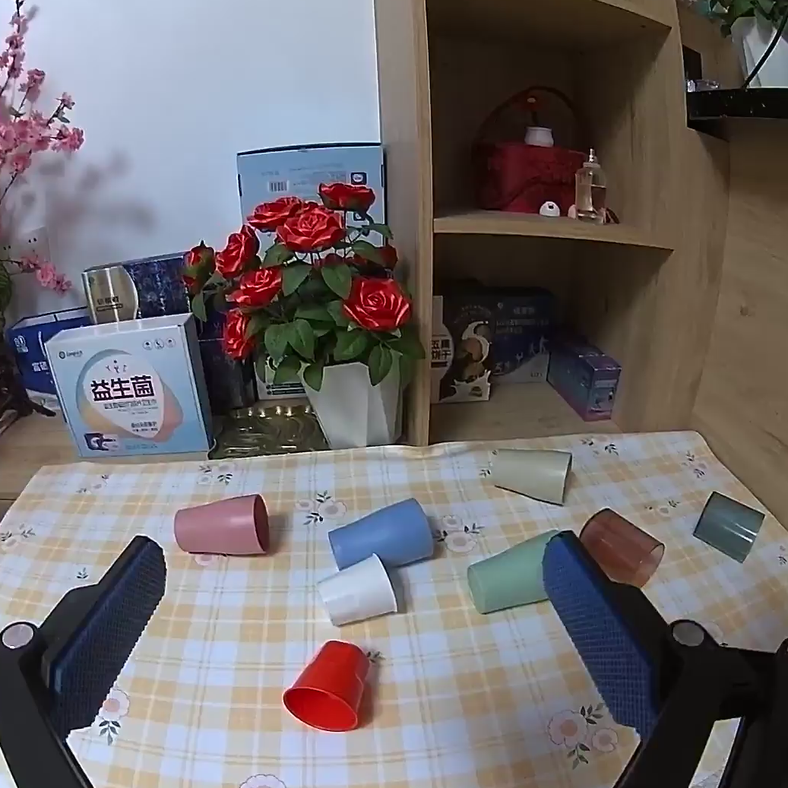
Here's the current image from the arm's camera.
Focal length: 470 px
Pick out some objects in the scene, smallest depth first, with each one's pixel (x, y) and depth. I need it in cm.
red plastic cup: [327, 694]; 35.2 cm
light green cup: [512, 577]; 42.0 cm
white plastic cup: [364, 590]; 42.1 cm
red plastic cup: [625, 552]; 42.5 cm
blue plastic cup: [730, 526]; 43.5 cm
blue plastic cup: [400, 533]; 48.3 cm
red plastic cup: [237, 525]; 50.1 cm
beige plastic cup: [542, 476]; 57.2 cm
red rose plant: [304, 288]; 59.0 cm
white flower pot: [351, 412]; 68.8 cm
light blue box: [134, 387]; 72.7 cm
light blue box: [267, 175]; 77.4 cm

